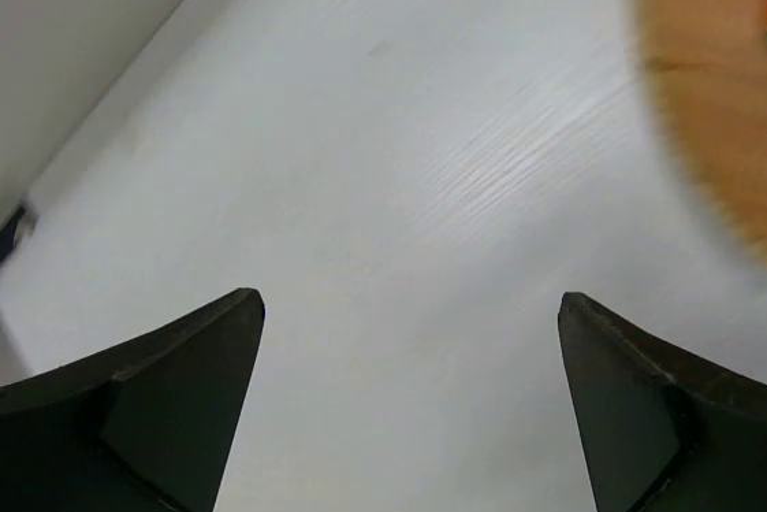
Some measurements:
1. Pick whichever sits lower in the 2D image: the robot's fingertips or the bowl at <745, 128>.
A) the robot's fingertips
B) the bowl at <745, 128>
A
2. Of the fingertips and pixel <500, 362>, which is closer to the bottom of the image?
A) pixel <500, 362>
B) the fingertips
A
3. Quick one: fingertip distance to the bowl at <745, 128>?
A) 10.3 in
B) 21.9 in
A
